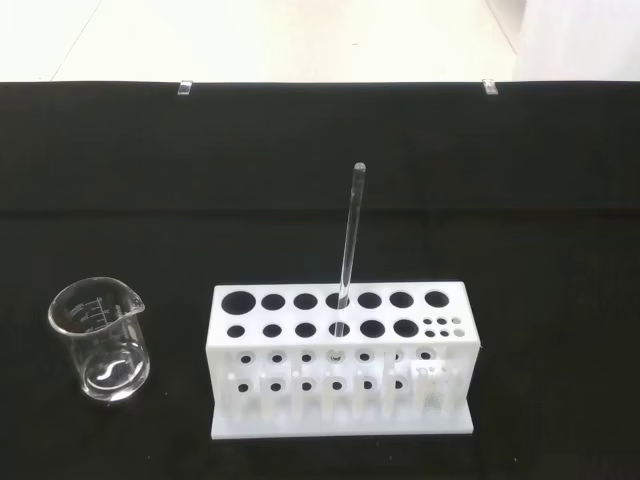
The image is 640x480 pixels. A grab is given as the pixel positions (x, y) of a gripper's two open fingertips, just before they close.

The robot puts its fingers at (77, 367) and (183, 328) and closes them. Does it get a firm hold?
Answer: No

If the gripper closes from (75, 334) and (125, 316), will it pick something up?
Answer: No

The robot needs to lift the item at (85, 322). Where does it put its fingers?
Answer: [[47, 344], [150, 307]]

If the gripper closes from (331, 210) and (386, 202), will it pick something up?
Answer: Yes

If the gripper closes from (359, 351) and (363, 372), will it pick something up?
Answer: No

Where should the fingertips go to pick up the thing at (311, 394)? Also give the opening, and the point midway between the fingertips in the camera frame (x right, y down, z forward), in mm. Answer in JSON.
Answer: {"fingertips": [[346, 222], [348, 179]], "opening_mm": 49, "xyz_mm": [18, -29, 442]}

